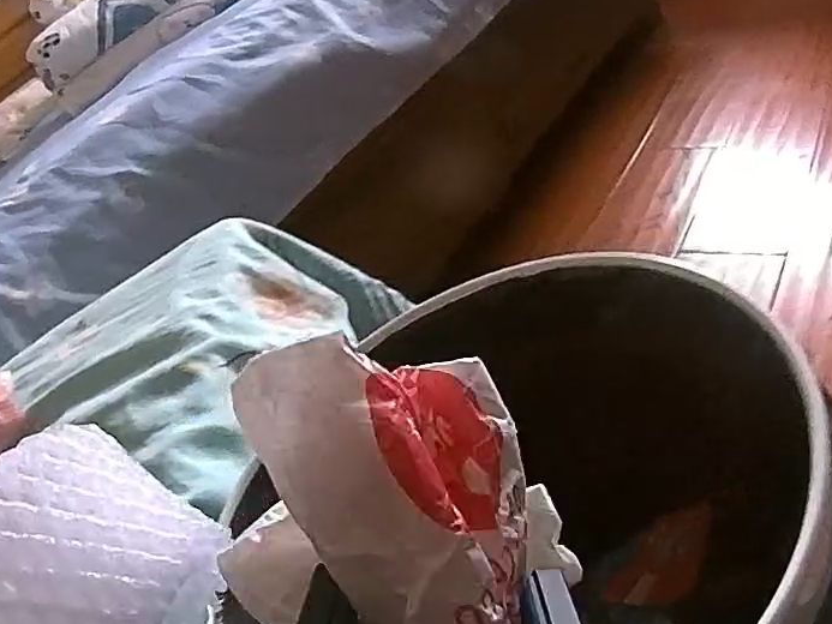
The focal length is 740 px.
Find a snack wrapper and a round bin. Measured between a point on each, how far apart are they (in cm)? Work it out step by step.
Snack wrapper: at (391, 469), depth ≈ 10.2 cm
Round bin: at (652, 393), depth ≈ 26.6 cm
Difference in the image plane ≈ 8.9 cm
Depth difference = 26.6 - 10.2 = 16.4 cm
Distance = sqrt(difference in the image plane^2 + depth difference^2) = sqrt(8.9^2 + 16.4^2) = 18.7 cm
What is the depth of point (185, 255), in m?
0.406
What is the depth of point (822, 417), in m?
0.159
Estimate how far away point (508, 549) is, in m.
0.113
